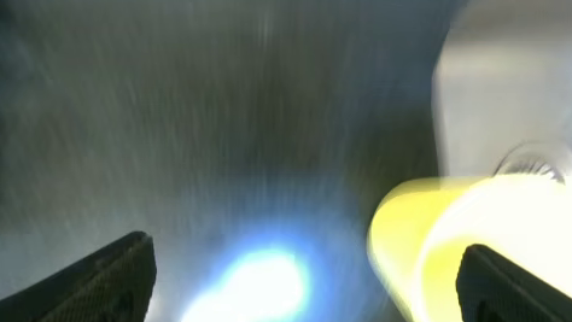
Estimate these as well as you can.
1. Please tell me the depth of the surface at (233,191) as seen from the camera. Reply in plain English.
It's about 8.1 in away.
2. Find the depth of the surface at (414,52). Reply in plain English.
That's 8.7 in.
3. What's the range from the camera to the surface at (372,128)? Reply in plain English.
Maybe 8.6 in.
4. Based on this photo, what's the distance between the surface at (74,255) and the surface at (544,282)? Reply in plain English.
7.6 in
5. Which one is more distant from the lens: the surface at (544,282) or the surface at (373,215)? Reply in plain English.
The surface at (373,215), I'd say.
6. What's the z-distance of the surface at (12,189) from the camera? Reply in plain English.
The camera is 7.3 in from the surface at (12,189).
